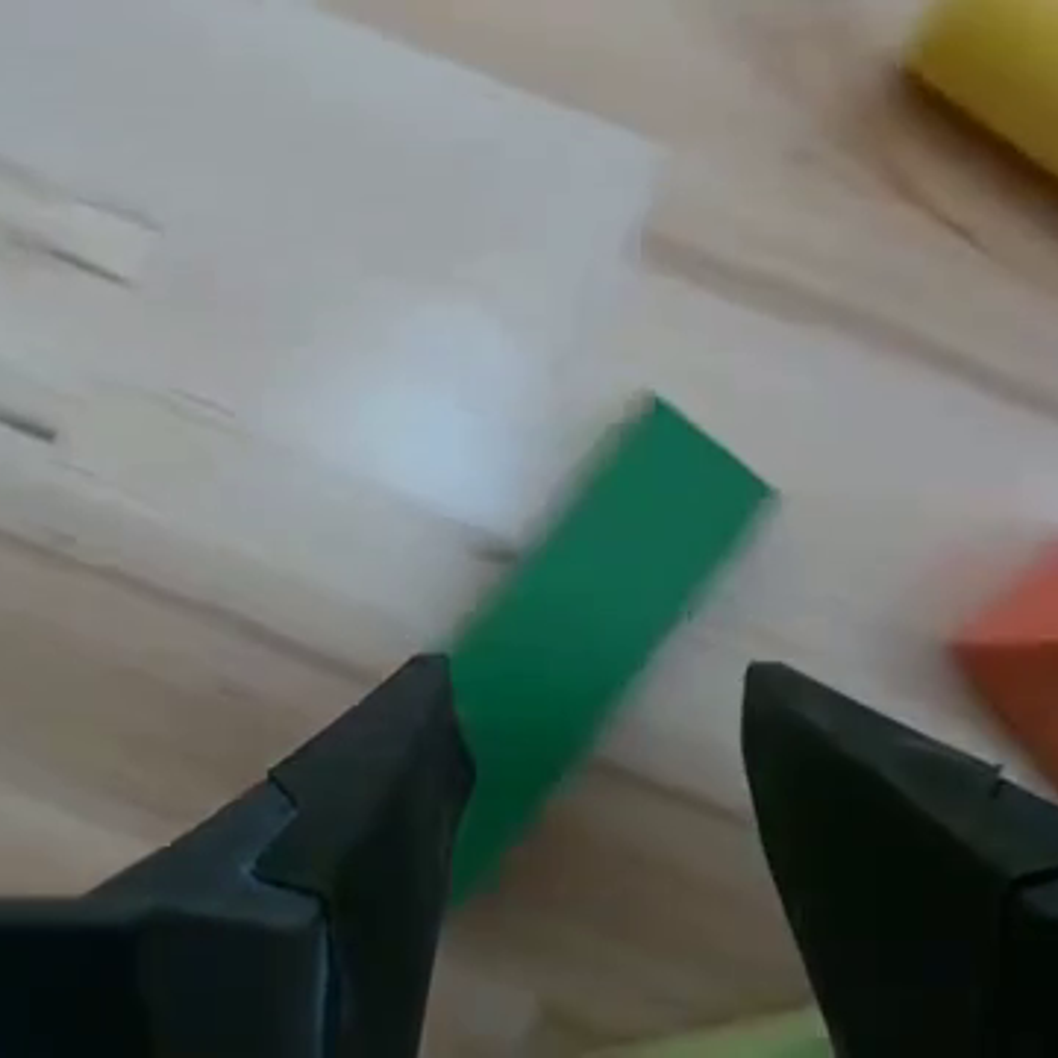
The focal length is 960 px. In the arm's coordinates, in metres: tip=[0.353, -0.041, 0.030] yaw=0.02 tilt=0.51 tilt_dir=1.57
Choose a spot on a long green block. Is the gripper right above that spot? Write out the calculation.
Long green block: at (562, 636)
Going straight down, the gripper lands at: (591, 695)
Gap right in the picture ≈ -0.004 m
Gap up in the picture ≈ 0.008 m
Picture right, in the arm's axes = (cos(yaw), sin(yaw)) = (cos(0.02), sin(0.02)) = (1.000, 0.020)
Picture up, in the arm's axes = (-sin(yaw), cos(yaw)) = (-0.020, 1.000)
Move = gap right · picture right + gap up · picture up = -0.004 · (1.000, 0.020) + 0.008 · (-0.020, 1.000) = (-0.004, 0.008) m
Goal = tip + move = (0.353, -0.041) + (-0.004, 0.008) = (0.349, -0.033) m
Distance to move = √((-0.004)² + 0.008²) = 0.009 m
Lined up (within 0.02 m)? 0.009 < 0.02, so yes
